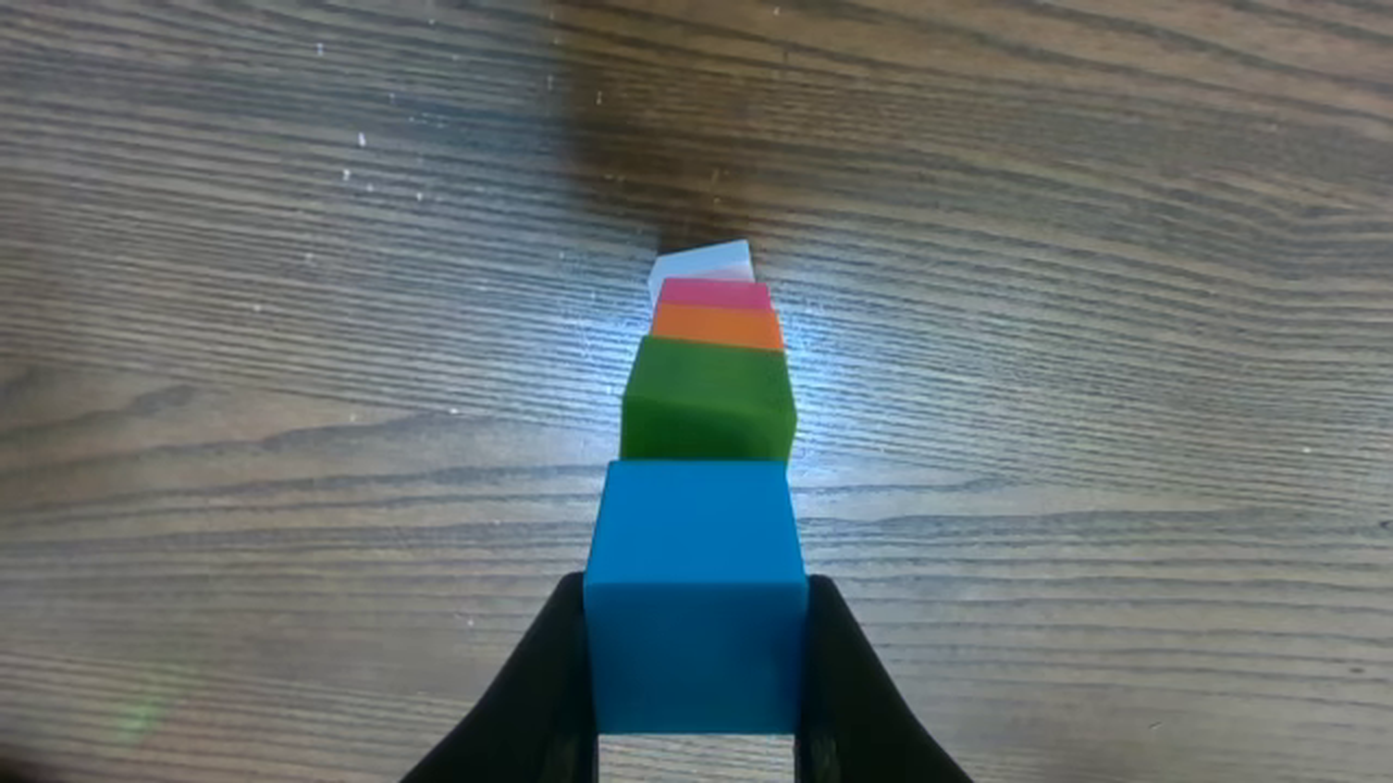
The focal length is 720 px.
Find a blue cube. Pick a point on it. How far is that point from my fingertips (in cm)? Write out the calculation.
Where the fingertips would meet: at (695, 618), depth: about 9.9 cm
Blue cube: at (693, 575), depth: about 8.6 cm
Forward = object depth - fingertip depth = 8.6 - 9.9 = -1.3 cm
Right of the fingertips: about 0.0 cm
Down from the fingertips: about -0.9 cm
Total distance = sqrt(forward^2 + right^2 + down^2) = sqrt((-1.3)^2 + 0.0^2 + (-0.9)^2) = 1.6 cm
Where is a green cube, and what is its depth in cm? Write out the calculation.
Location: (708, 394)
Edges: (626, 397), (793, 400)
Span in pixels = sqrt((793 - 626)^2 + (400 - 397)^2) = 167 px
Physical span: about 2.7 cm
Depth = focal length * physical span / span in pixels = 720 * 2.7 / 167 = 11.6 cm
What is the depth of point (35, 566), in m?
0.248
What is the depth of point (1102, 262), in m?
0.195
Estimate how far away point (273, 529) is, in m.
0.239
